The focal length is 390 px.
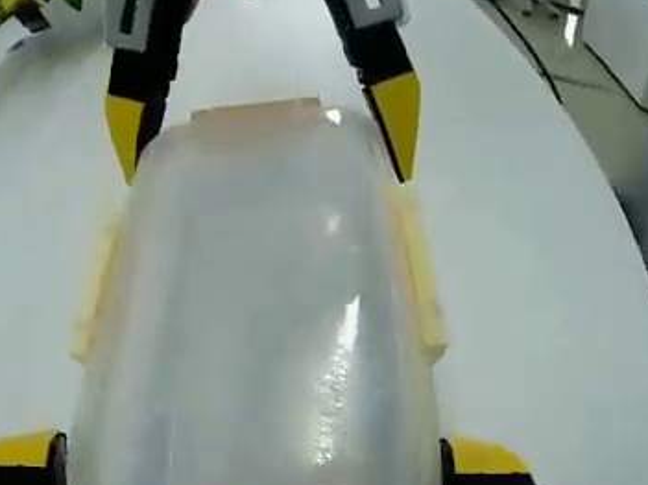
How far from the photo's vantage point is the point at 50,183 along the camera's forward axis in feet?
0.858

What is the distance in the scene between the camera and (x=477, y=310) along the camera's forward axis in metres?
0.190

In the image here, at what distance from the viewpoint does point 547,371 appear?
168 millimetres

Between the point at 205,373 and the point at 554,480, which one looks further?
the point at 554,480

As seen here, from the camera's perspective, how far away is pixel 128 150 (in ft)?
0.519

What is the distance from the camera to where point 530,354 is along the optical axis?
17.4 centimetres

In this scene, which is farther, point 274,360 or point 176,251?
point 176,251

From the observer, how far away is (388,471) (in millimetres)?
83

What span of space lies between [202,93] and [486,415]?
0.320 metres

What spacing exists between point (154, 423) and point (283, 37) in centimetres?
38.9

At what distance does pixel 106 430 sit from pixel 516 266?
0.210 m

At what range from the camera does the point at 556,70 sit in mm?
1787

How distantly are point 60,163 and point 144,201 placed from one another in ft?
0.716

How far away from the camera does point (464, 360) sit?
0.573 feet

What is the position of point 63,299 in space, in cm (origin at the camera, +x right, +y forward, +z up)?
(-15.7, 19.8, -3.4)

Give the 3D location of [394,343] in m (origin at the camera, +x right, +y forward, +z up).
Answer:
(0.020, 0.104, -0.027)

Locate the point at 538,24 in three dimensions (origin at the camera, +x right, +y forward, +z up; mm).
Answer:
(1605, 2169, 1531)

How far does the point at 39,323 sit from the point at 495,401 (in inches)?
10.13

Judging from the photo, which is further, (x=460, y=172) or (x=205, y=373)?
(x=460, y=172)

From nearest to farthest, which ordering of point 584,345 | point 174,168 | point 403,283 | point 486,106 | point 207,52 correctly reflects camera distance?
point 403,283, point 174,168, point 584,345, point 486,106, point 207,52

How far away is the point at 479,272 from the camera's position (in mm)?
202

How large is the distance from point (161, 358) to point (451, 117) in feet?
0.872

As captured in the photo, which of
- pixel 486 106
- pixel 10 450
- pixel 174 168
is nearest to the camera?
pixel 10 450
